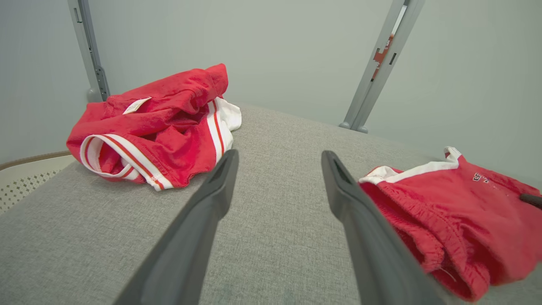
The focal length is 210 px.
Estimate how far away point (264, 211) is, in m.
0.22
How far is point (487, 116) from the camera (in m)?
0.67
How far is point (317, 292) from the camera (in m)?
0.16
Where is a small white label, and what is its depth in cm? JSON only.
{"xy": [132, 108], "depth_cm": 24.7}
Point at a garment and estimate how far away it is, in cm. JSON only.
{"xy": [153, 145], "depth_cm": 21.7}
